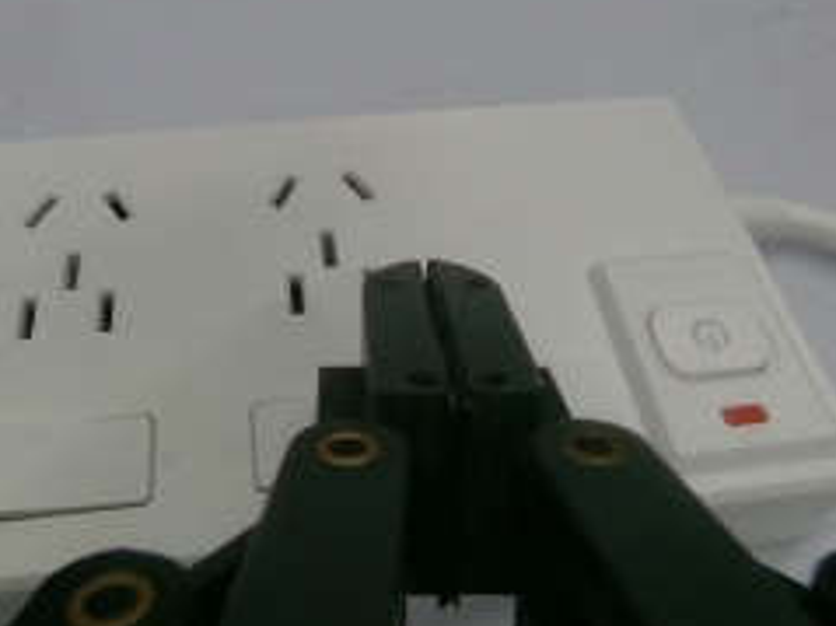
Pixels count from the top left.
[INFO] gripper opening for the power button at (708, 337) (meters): 0.018
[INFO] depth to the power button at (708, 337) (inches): 4.8
